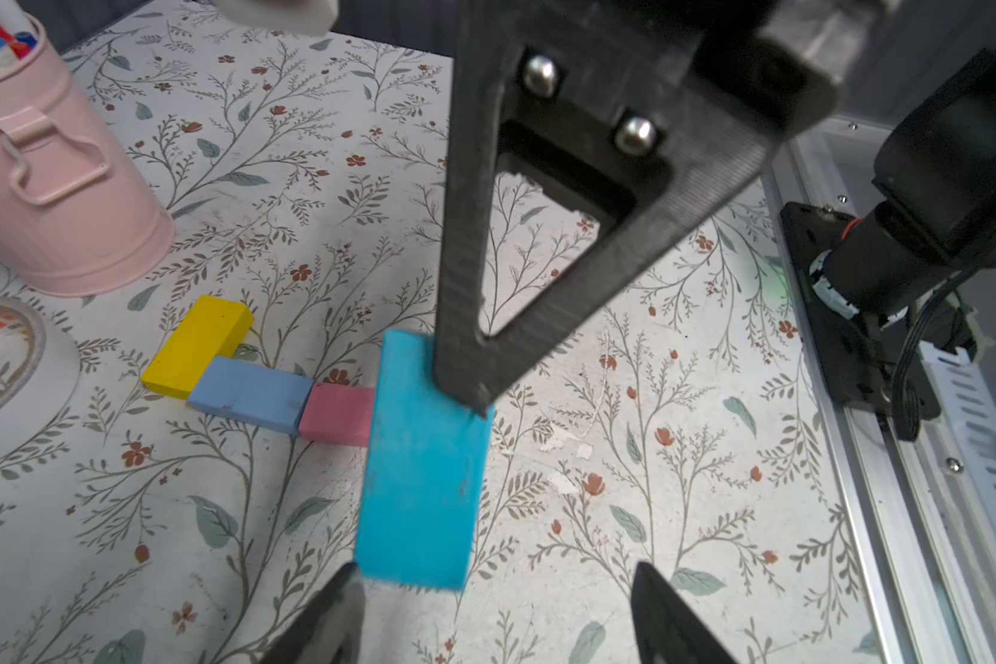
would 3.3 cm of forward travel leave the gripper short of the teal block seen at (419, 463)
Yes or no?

no

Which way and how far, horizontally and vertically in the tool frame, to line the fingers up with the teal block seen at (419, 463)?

left: 1.9 cm / up: 2.2 cm

